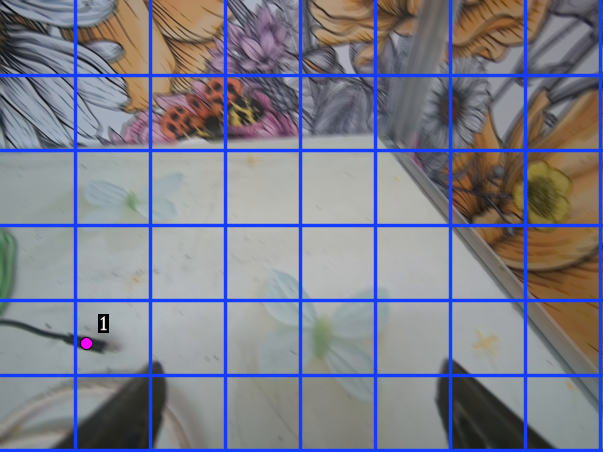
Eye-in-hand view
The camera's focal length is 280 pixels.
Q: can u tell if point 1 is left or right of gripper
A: left
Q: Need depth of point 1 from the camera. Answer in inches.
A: 7.1
